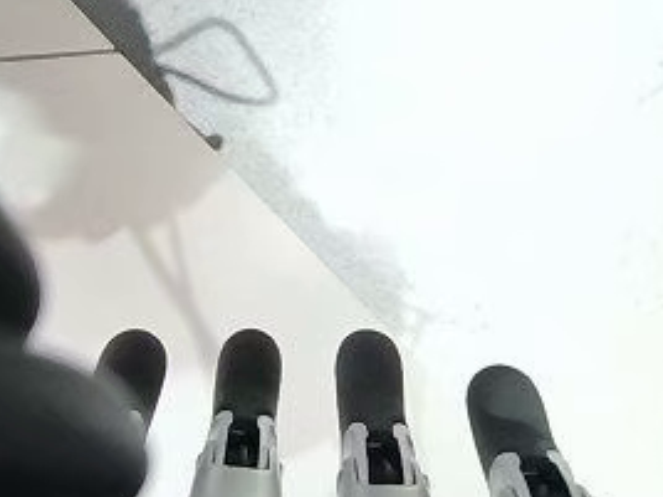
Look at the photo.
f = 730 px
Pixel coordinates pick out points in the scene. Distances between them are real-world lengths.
[INFO] Distance (the point at (434, 23), the point at (285, 129)): 140 mm
[INFO] the point at (431, 43) ↔ the point at (604, 263) distance: 237 mm
[INFO] the point at (411, 142) depth: 637 mm
